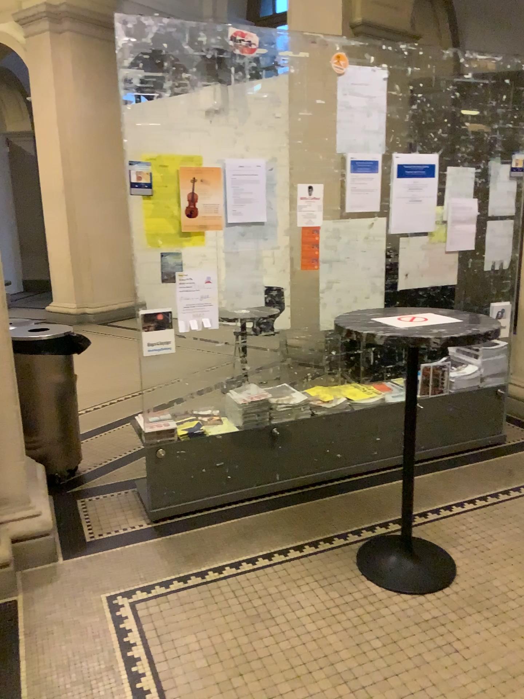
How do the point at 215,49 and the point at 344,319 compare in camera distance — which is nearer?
the point at 344,319

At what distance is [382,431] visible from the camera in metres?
3.54

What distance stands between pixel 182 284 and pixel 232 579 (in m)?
1.37

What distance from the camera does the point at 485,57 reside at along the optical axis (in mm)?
3225

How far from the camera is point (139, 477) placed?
3.33 meters

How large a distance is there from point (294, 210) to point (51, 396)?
68.1 inches

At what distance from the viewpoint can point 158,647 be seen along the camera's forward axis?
212 cm

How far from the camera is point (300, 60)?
2.85 metres

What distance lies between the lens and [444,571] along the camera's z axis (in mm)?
2514

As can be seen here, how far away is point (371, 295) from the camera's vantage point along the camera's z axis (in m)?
3.31

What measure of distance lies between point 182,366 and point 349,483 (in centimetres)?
122

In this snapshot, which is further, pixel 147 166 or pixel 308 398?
pixel 308 398

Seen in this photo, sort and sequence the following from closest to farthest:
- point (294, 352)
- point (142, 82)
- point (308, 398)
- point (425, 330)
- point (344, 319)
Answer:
point (425, 330)
point (344, 319)
point (142, 82)
point (294, 352)
point (308, 398)

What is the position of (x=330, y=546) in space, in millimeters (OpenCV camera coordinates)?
(329, 967, 2740)

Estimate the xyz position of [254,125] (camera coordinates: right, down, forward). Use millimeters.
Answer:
(-34, -1051, 2814)

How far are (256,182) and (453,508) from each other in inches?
77.1

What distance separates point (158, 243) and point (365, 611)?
1.85 m

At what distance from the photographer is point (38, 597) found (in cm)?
239

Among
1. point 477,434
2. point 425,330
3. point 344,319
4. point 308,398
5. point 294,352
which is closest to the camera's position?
point 425,330

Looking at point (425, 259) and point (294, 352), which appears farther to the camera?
point (425, 259)

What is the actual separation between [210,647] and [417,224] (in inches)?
95.1

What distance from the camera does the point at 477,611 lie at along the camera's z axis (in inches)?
89.9

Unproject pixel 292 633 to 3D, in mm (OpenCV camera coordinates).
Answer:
(118, 1101, 2184)
